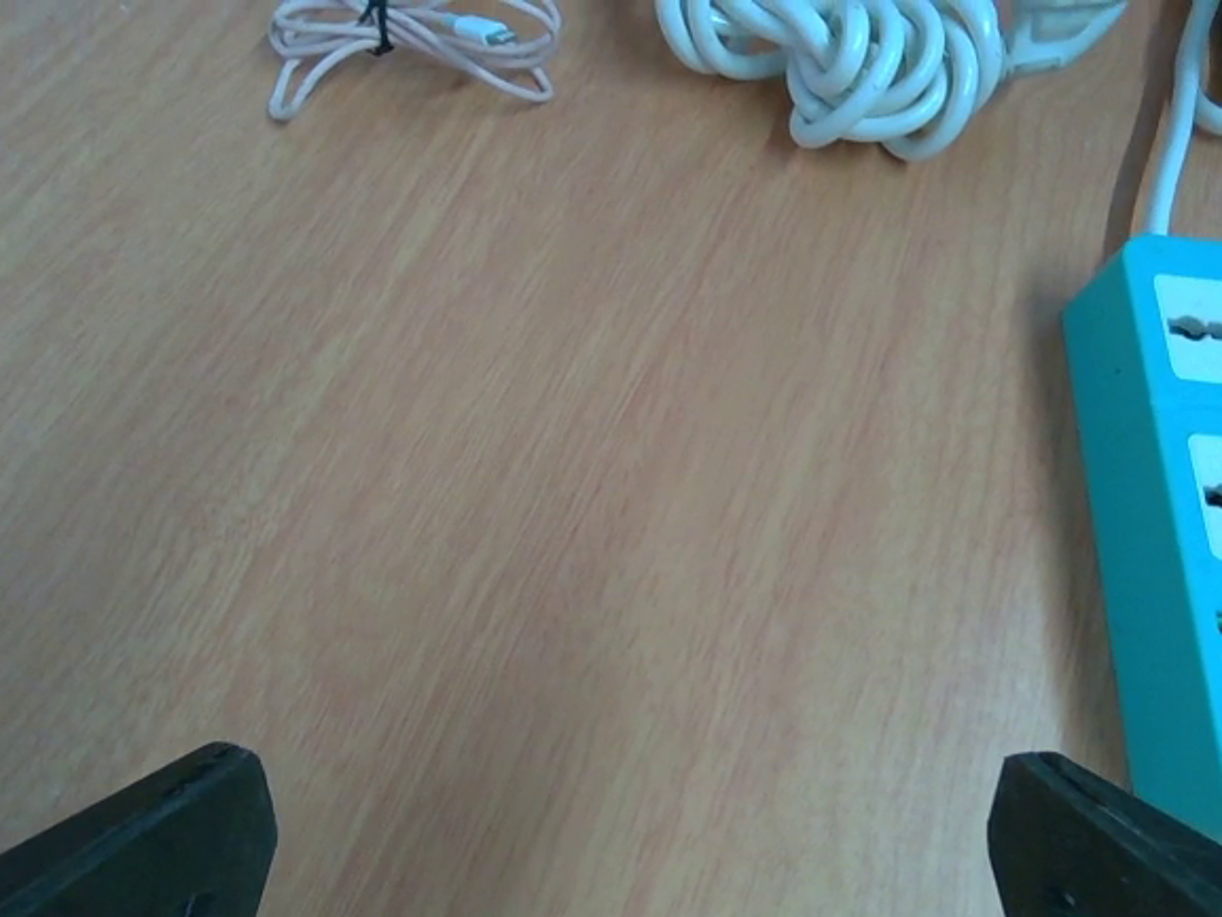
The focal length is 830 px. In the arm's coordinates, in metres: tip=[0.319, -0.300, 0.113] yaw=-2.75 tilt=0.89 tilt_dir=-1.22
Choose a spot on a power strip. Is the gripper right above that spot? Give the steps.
Power strip: at (1187, 337)
Spot straight below the gripper: (606, 842)
Gap right in the picture ≈ 0.151 m
Gap up in the picture ≈ 0.126 m
Picture right, in the arm's axes = (cos(yaw), sin(yaw)) = (cos(-2.75), sin(-2.75)) = (-0.924, -0.382)
Picture up, in the arm's axes = (-sin(yaw), cos(yaw)) = (0.382, -0.924)
Move = gap right · picture right + gap up · picture up = 0.151 · (-0.924, -0.382) + 0.126 · (0.382, -0.924) = (-0.091, -0.174) m
New position = tip + move = (0.319, -0.300) + (-0.091, -0.174) = (0.228, -0.474) m
Length of the move = √((-0.091)² + (-0.174)²) = 0.196 m
Lined up (within 0.02 m)? 0.196 ≥ 0.02, so no
